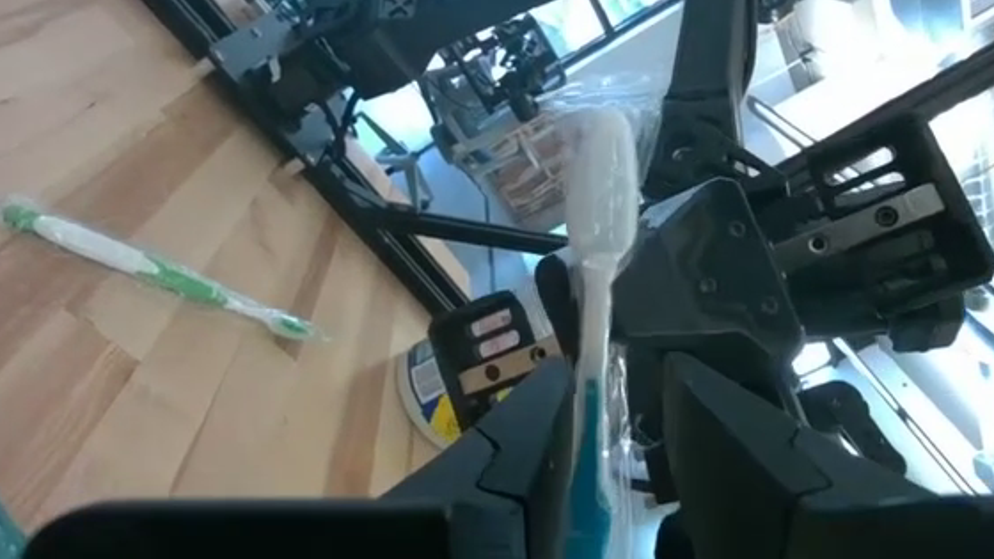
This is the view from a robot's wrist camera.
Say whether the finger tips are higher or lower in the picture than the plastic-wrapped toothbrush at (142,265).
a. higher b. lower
b
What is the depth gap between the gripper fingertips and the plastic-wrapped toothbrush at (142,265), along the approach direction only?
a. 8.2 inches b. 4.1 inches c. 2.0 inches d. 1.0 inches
a
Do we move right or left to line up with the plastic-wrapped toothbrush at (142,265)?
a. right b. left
b
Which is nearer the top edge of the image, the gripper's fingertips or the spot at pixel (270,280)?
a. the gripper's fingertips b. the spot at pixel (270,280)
b
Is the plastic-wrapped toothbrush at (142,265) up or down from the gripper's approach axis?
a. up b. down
b
